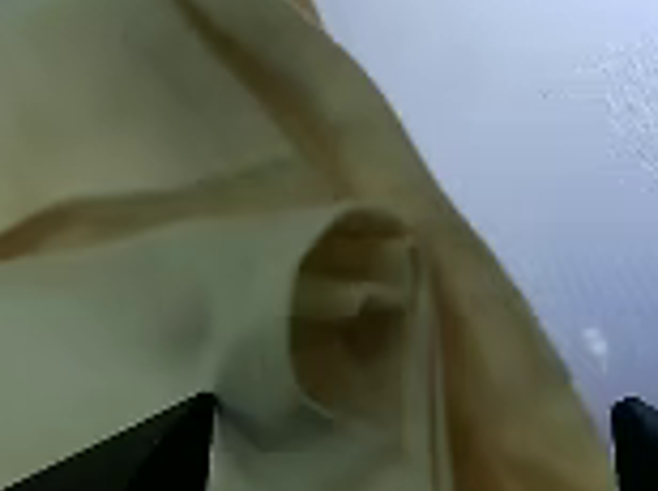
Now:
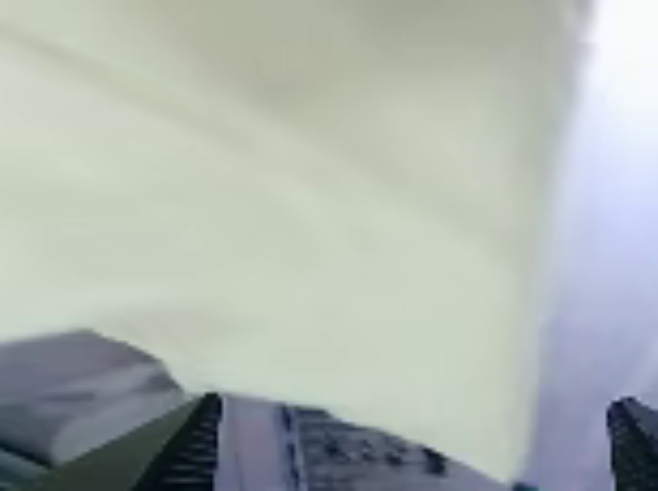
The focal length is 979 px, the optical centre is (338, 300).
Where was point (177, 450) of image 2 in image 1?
on the gripper
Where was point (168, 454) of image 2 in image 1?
on the gripper
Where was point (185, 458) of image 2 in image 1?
on the gripper
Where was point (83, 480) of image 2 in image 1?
on the gripper
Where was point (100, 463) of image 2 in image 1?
on the gripper
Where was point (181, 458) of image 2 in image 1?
on the gripper
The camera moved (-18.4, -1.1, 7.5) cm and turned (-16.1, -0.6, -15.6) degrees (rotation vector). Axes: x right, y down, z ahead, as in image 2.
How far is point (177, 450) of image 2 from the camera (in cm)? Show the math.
In image 1: it moves with the camera, so can't triangulate
Depth ≈ 15.0 cm
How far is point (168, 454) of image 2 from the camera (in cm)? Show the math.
In image 1: it moves with the camera, so can't triangulate
Depth ≈ 14.8 cm
